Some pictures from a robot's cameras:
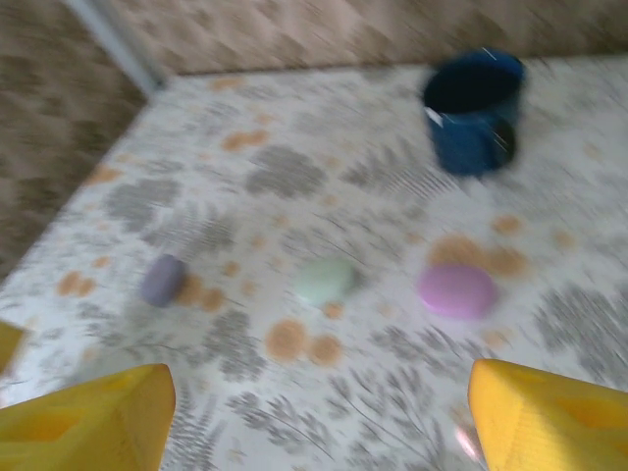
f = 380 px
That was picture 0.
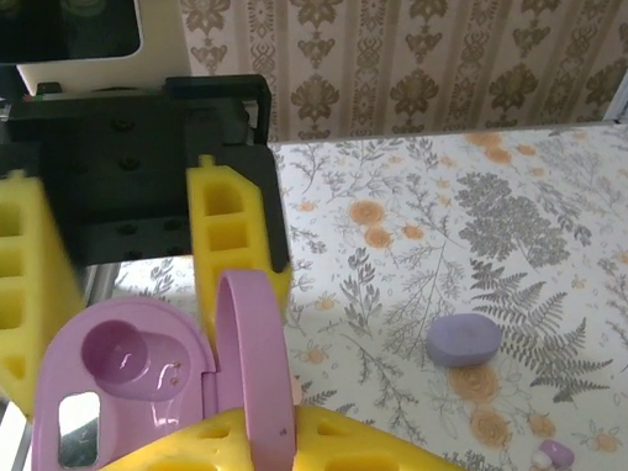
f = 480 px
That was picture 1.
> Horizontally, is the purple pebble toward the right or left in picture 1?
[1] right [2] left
[1] right
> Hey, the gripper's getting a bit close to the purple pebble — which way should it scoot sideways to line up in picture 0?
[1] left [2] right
[1] left
